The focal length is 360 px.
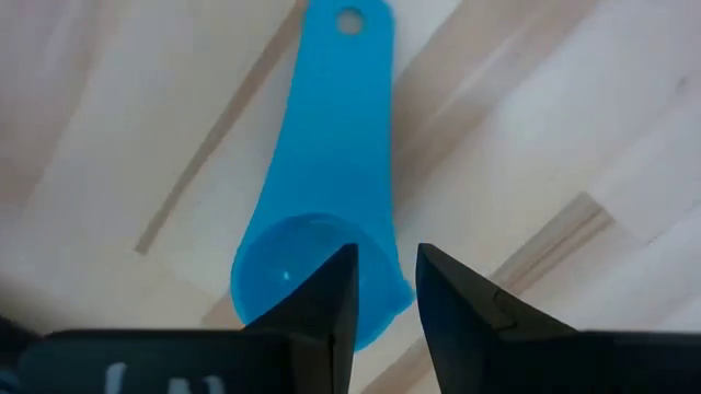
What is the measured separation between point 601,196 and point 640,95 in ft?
0.126

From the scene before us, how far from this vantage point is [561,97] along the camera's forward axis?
12.6cm

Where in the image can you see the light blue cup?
(319, 208)

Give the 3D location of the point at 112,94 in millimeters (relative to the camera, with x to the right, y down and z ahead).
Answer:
(-88, -39, 127)

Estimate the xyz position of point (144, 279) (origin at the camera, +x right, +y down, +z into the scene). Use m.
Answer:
(-0.095, 0.035, 0.157)

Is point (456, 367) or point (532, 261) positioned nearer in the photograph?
point (456, 367)

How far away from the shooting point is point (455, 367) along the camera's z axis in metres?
0.075

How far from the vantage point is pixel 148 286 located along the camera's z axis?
6.24 inches

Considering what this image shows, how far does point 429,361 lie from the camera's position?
16.7cm

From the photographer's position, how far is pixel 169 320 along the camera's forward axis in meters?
0.165

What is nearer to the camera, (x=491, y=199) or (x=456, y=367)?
(x=456, y=367)

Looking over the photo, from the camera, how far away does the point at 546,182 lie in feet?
0.447

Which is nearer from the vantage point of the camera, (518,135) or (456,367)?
(456,367)

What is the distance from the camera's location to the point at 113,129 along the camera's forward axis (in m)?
0.132

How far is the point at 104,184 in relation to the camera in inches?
5.52

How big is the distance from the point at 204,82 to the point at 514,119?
0.371ft

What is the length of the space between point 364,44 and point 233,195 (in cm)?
7.7

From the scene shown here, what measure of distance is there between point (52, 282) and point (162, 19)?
0.416 feet
